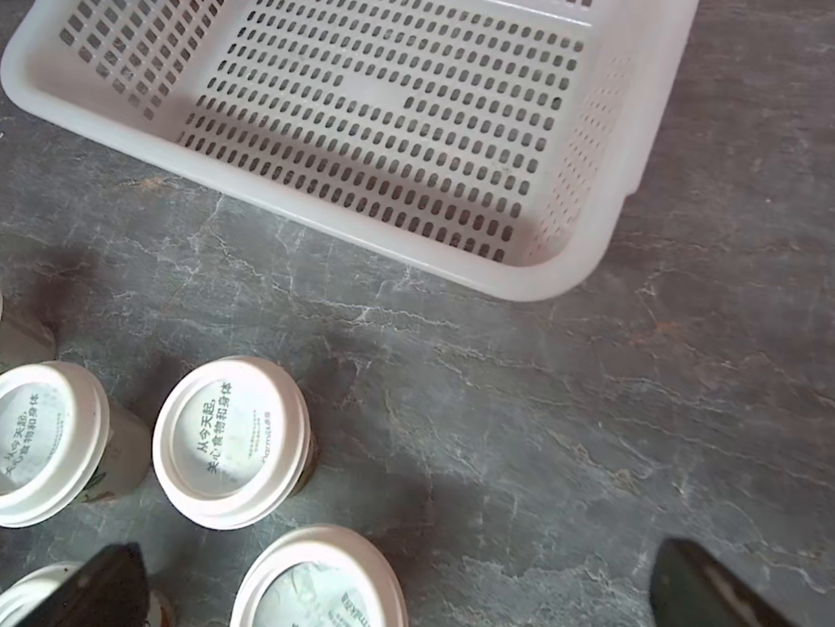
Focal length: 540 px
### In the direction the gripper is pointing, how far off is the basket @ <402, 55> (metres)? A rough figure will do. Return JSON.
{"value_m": 0.36}

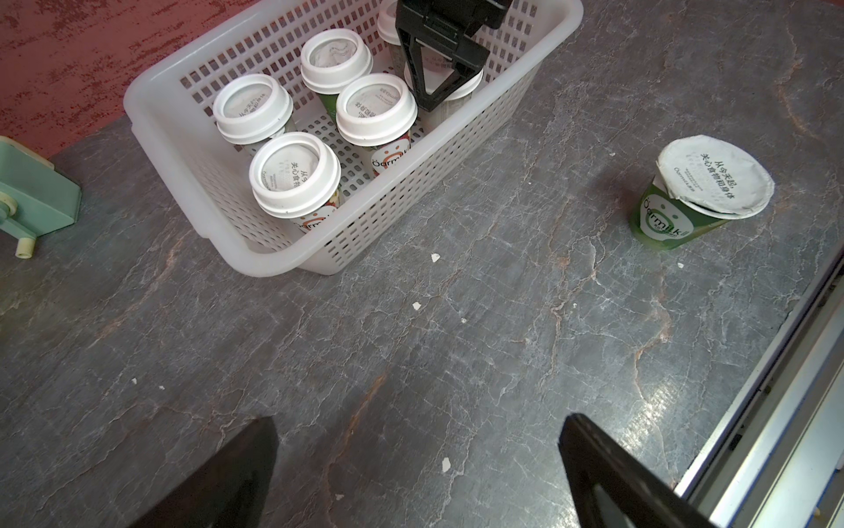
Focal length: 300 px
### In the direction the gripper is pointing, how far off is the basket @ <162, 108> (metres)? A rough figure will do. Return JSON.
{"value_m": 0.24}

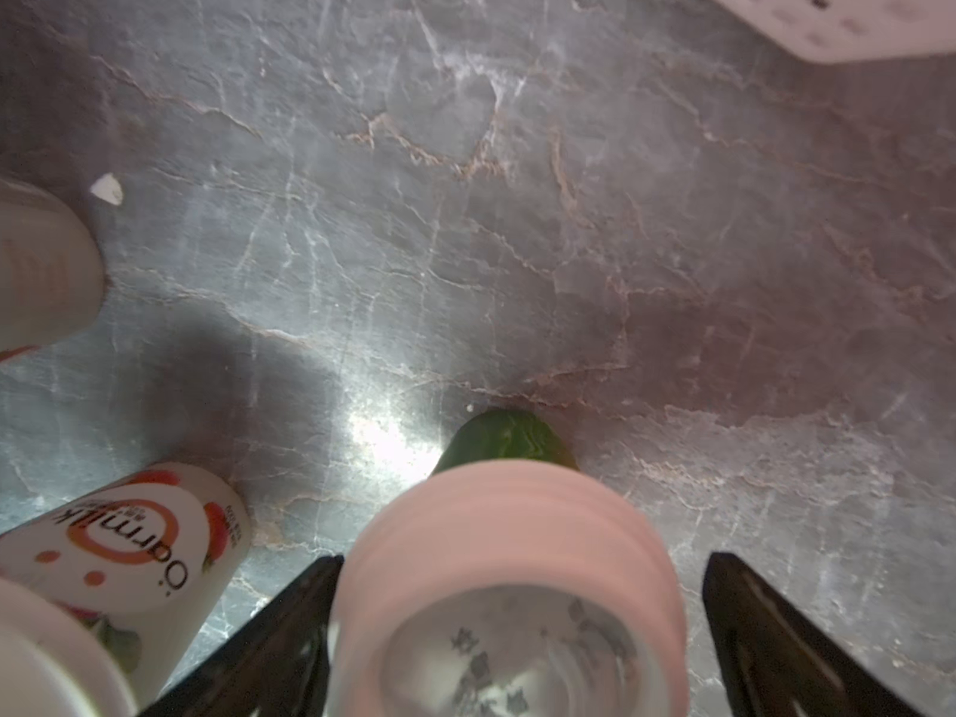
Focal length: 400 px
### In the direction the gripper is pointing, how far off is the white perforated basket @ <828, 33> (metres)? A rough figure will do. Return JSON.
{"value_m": 0.08}

